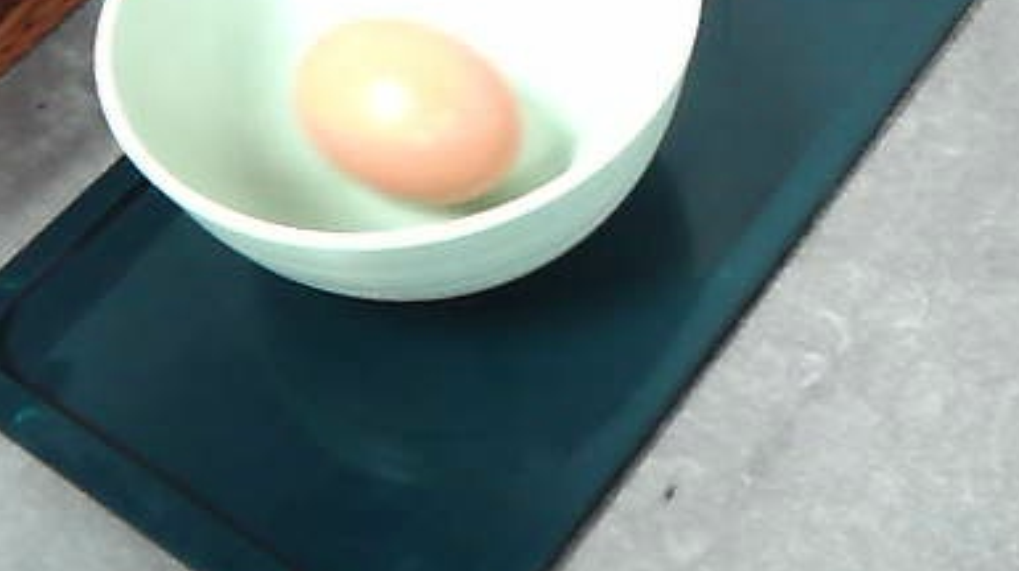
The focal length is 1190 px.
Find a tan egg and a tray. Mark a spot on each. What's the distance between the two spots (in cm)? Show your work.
Tan egg: pixel (403, 107), depth ≈ 27.5 cm
Tray: pixel (374, 471), depth ≈ 27.6 cm
Difference across the image ≈ 8.4 cm
Depth difference = 27.6 − 27.5 = 0.1 cm
Straight-line distance = √(difference across the image² + depth difference²) = √(8.4² + 0.1²) = 8.4 cm
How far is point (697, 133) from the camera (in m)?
0.32
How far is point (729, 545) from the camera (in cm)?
26.6
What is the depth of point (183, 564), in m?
0.27
